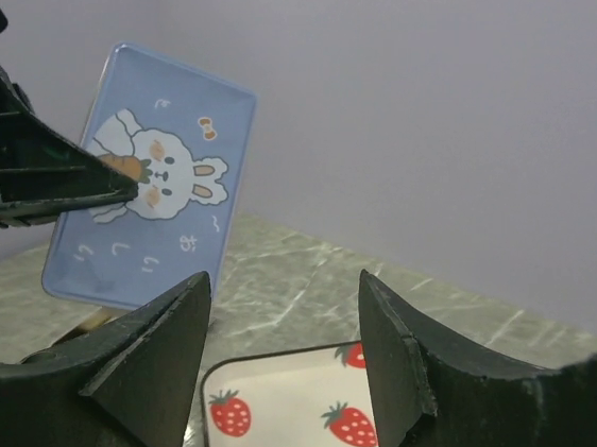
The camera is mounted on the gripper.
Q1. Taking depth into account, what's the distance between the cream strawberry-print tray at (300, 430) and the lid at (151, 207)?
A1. approximately 29.8 centimeters

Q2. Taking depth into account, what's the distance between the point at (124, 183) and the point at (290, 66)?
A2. approximately 53.8 centimeters

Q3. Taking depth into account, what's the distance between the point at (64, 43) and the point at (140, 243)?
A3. approximately 61.5 centimeters

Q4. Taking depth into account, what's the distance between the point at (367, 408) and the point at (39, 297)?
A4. approximately 50.0 centimeters

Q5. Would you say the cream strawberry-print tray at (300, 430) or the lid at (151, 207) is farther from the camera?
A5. the cream strawberry-print tray

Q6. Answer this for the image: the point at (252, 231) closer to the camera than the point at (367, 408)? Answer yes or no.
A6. no

